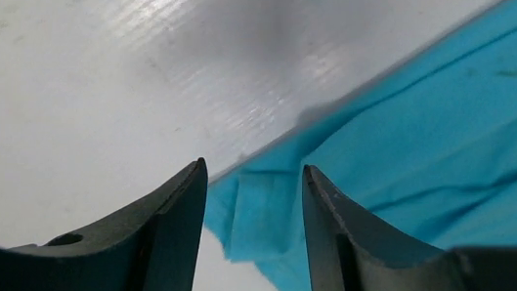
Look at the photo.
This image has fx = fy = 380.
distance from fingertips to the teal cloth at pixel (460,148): 0.131 metres
